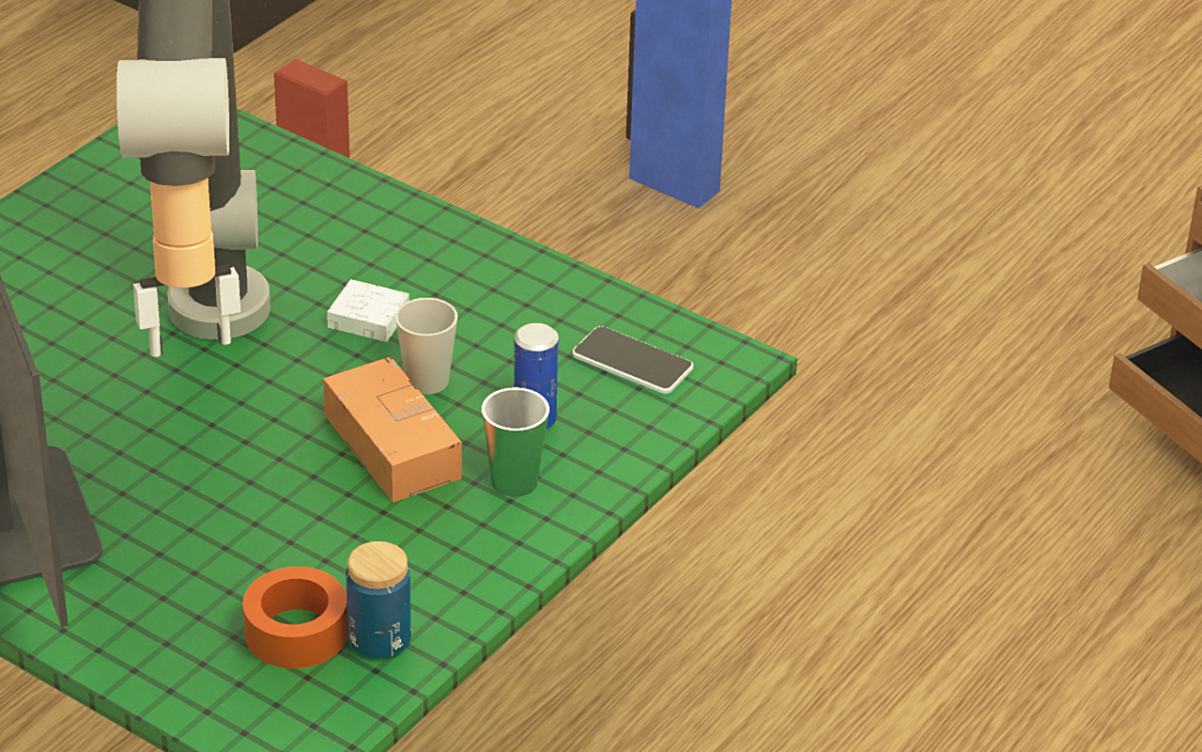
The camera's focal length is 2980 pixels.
Question: Report the point-to-point distance between the cup at (426,342) and the box at (392,429).
Answer: 0.14 meters

Question: Let me know the depth of the surface at (380,708).
Answer: 3.29 meters

Question: Does the surface at (124,91) or the box at (392,429) sit farther from the camera?
Answer: The box at (392,429)

Question: How long would a straight line from the surface at (500,210) to the surface at (425,325) be?
Answer: 1.81 meters

Question: Is the surface at (511,392) nearer the camera than the surface at (5,664) is?
Answer: Yes

Question: Find the distance between the cup at (426,342) and the camera.
Answer: 3.65 meters

